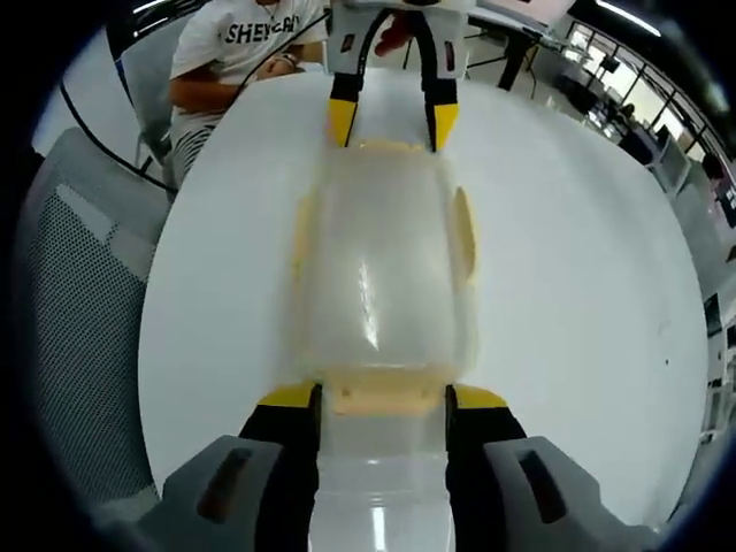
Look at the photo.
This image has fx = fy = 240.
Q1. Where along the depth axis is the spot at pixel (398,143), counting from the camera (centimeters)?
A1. 20.0

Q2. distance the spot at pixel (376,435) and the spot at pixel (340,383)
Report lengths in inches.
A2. 1.5

